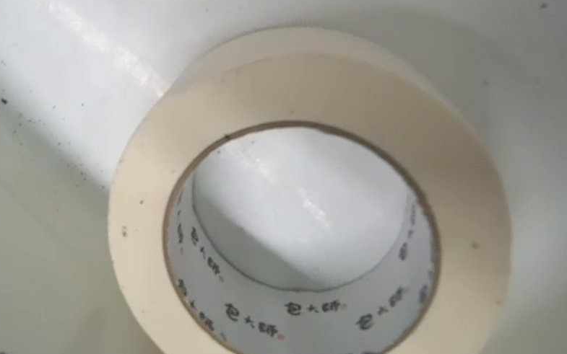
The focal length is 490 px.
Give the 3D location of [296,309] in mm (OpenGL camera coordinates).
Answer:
(2, -45, -191)

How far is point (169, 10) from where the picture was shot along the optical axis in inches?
6.05

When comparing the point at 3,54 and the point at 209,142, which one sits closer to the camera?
the point at 209,142

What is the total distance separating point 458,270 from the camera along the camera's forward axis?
146mm

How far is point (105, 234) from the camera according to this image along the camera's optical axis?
0.18 m

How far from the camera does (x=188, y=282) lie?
16.6cm

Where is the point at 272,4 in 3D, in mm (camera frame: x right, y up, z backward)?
(-4, 51, -152)

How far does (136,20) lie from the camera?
15.6cm

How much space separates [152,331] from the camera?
0.16 meters

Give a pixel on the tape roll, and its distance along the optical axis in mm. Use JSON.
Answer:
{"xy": [141, 239], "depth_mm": 150}

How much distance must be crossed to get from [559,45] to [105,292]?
16.0cm

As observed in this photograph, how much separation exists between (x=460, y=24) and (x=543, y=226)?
70 millimetres

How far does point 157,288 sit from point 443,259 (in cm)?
8.4

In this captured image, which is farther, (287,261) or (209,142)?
(287,261)

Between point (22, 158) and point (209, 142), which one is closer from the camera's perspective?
point (209, 142)

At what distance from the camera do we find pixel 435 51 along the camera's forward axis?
15.7cm

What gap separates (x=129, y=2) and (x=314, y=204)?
0.09 m

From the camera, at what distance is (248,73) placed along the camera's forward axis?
126 mm
